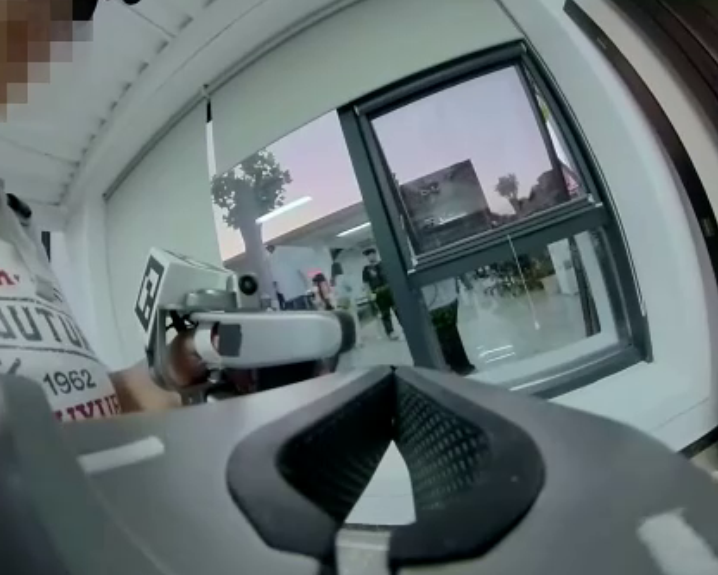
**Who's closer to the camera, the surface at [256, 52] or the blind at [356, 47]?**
The blind at [356, 47].

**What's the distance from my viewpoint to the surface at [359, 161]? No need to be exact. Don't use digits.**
One hundred one centimetres.

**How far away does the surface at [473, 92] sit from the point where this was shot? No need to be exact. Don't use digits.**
Eighty-seven centimetres.

